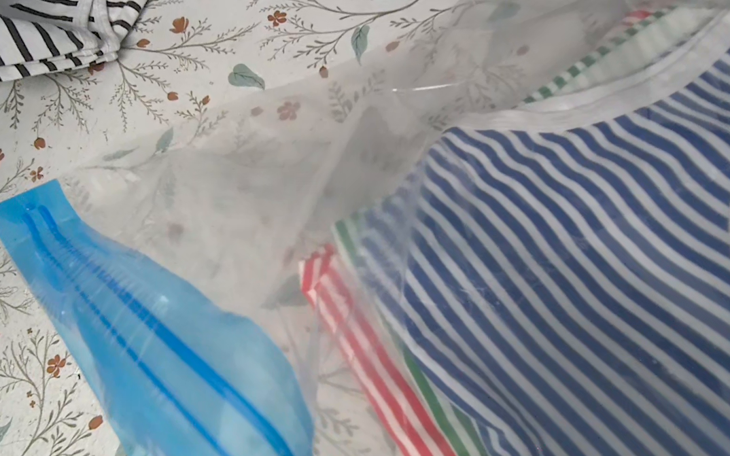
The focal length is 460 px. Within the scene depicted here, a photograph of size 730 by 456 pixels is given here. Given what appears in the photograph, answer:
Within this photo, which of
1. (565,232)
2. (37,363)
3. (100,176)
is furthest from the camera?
(100,176)

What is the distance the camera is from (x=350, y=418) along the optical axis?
0.792 ft

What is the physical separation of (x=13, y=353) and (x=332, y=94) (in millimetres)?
268

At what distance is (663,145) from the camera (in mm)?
237

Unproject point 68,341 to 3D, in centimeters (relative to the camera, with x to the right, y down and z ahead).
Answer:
(-18.8, 6.7, 26.1)

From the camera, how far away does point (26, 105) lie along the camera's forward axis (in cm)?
34.1

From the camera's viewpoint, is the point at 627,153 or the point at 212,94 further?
the point at 212,94

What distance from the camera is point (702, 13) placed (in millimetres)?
272

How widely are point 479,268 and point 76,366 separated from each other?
0.245 meters

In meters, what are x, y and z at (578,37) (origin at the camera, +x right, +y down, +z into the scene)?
(0.135, -0.114, 0.333)

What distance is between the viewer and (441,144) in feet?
0.867

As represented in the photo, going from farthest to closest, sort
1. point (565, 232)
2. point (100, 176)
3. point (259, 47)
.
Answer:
point (259, 47) → point (100, 176) → point (565, 232)

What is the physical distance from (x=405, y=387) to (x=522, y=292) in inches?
2.82

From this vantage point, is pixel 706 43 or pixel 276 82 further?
pixel 276 82

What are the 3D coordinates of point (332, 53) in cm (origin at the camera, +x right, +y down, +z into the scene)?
(-2.7, -11.6, 34.1)

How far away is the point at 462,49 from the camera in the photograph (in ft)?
1.099

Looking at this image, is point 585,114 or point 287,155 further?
point 287,155

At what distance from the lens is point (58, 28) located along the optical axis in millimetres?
326

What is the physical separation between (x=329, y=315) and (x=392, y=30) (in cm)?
20.1

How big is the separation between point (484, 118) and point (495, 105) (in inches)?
2.46

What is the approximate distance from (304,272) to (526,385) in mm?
130

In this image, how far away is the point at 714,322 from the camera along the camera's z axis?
0.693 feet

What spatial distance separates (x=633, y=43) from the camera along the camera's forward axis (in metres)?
0.271
